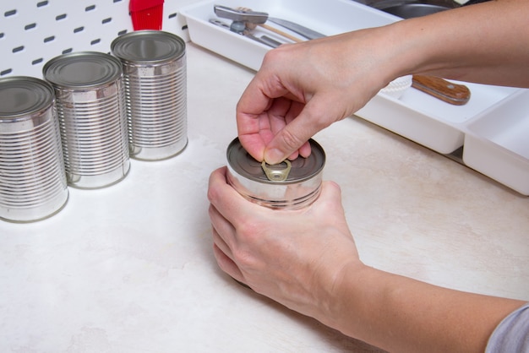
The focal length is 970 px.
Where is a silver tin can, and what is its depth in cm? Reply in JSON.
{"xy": [90, 117], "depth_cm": 84.1}
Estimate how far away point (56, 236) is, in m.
0.84
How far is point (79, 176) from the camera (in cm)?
88.8
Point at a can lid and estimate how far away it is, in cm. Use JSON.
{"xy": [259, 173], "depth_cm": 76.4}
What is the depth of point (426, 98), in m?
1.05
